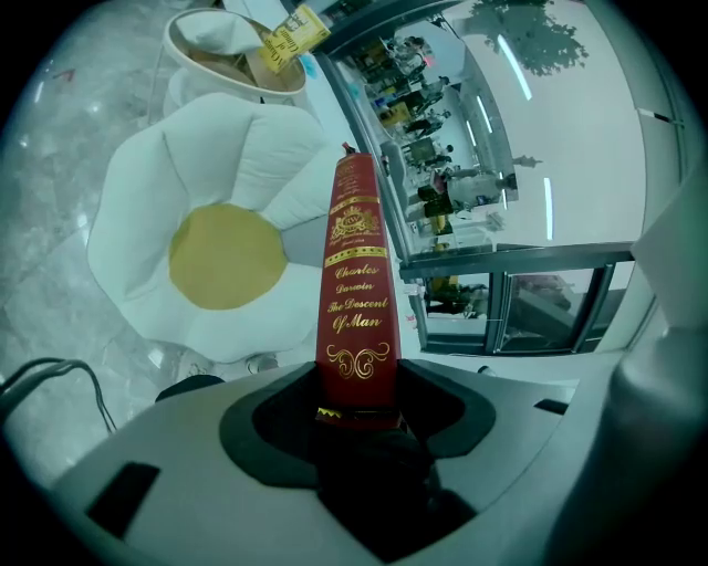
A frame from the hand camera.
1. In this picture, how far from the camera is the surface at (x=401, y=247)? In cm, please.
I'd say 103.7cm.
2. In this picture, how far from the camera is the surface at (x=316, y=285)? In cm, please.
I'd say 62.6cm.
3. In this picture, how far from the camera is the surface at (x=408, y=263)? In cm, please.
I'd say 111.2cm.
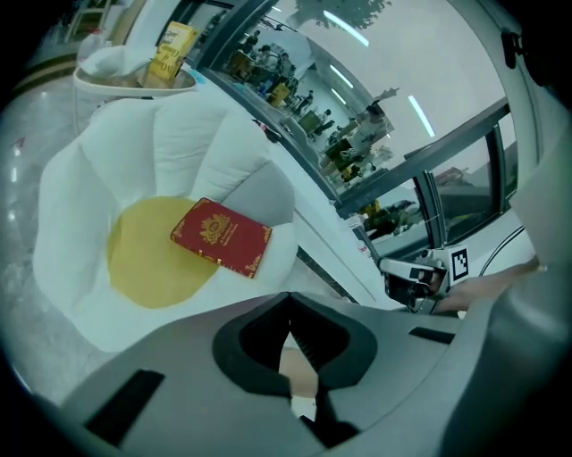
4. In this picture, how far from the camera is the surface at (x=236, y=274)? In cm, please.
I'd say 39.7cm.
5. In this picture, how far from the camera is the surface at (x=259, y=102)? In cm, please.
I'd say 92.4cm.
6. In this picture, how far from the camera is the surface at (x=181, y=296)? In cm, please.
I'd say 28.5cm.
